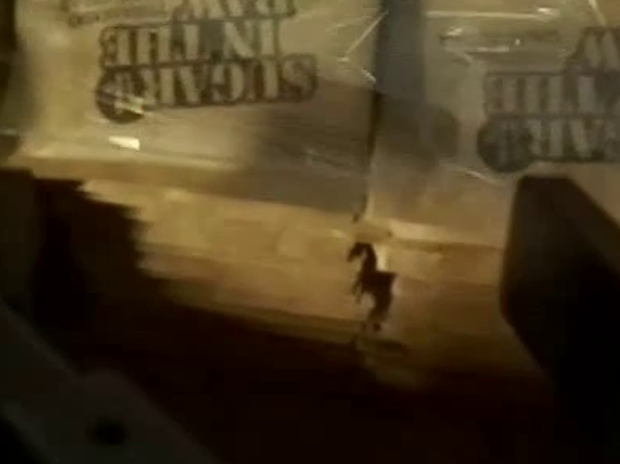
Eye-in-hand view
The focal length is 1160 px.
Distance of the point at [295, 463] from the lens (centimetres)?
30.9 cm

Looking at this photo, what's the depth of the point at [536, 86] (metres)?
0.195 m

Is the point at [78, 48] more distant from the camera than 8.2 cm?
yes

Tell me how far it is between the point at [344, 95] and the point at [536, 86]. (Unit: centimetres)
2.9 cm

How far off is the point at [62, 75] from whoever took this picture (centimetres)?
19.1 cm

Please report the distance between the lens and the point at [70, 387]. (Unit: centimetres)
10.0 cm

